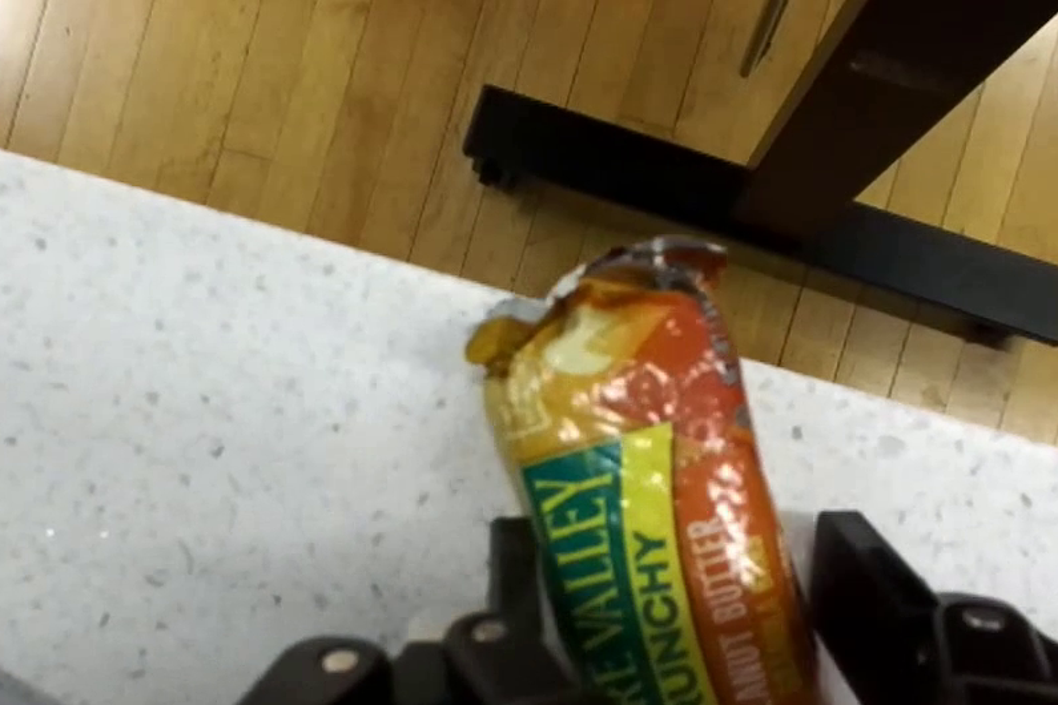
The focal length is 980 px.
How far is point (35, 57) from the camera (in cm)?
103.1
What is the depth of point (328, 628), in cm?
18.2
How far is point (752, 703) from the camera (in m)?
0.149
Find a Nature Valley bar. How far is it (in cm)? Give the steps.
Position in the image: (668, 532)
Edges: (539, 559), (772, 504)
Apparent span = √((772 - 539)² + (559 - 504)²) = 239 px
Real span ≈ 3.7 cm
Distance from the camera = focal length × real span / apparent span = 980 × 3.7 / 239 = 15.2 cm
